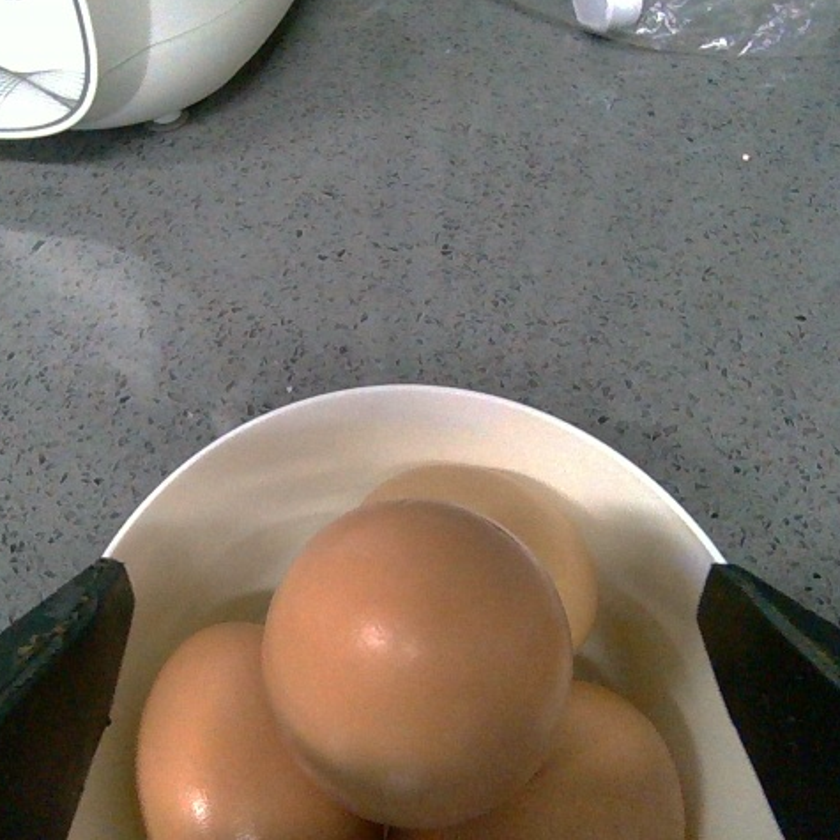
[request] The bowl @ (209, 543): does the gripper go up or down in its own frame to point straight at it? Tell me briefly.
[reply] Go down.
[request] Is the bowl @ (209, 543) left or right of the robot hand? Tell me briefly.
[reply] My answer: left.
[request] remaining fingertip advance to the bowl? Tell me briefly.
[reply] Approximately 36 mm.
